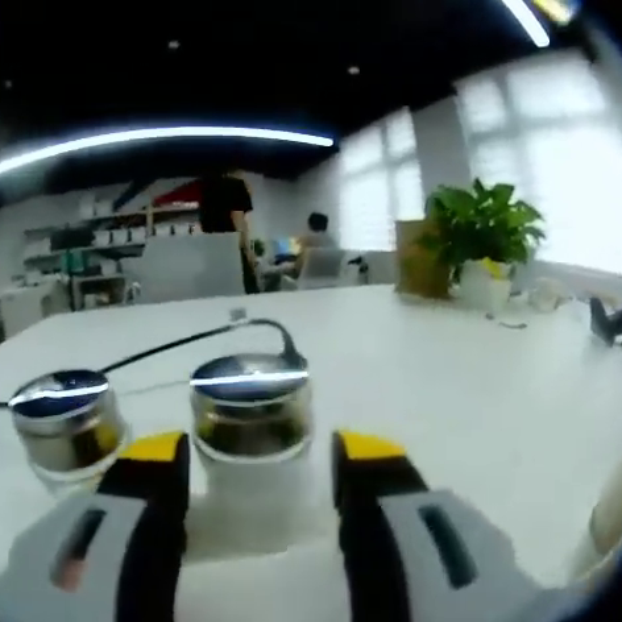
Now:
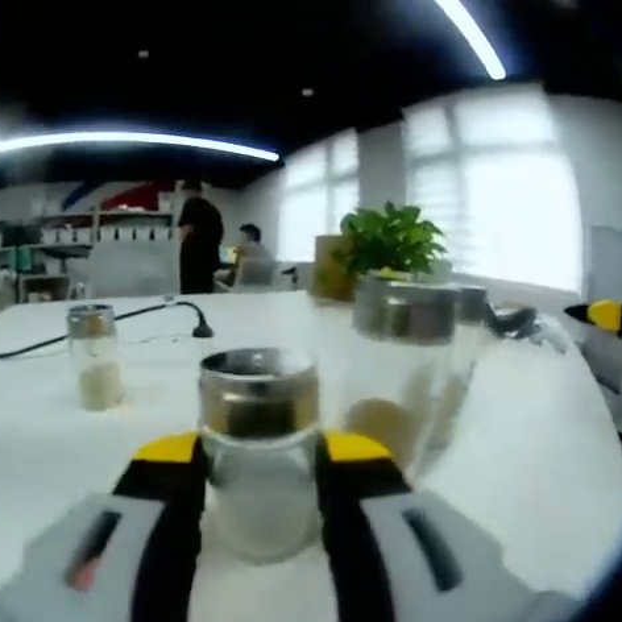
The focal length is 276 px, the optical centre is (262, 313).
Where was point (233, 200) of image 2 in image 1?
[290, 190]
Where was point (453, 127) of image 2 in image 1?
[508, 99]
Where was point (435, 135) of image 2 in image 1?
[490, 109]
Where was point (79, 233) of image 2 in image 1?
[134, 233]
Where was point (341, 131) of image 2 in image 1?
[395, 110]
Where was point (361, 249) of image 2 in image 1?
[454, 236]
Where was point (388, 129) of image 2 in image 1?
[442, 106]
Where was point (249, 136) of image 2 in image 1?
[300, 122]
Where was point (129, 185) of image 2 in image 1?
[181, 181]
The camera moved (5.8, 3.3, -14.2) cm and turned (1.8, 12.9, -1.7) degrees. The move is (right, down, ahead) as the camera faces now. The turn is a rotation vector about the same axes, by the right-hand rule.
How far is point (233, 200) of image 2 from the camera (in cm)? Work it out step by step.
Match in image 1: (290, 190)
Lens distortion: too large to triangulate
Depth ≈ 533.3 cm
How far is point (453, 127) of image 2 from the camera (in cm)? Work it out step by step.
Match in image 1: (508, 99)
Lens distortion: too large to triangulate
Depth ≈ 162.0 cm
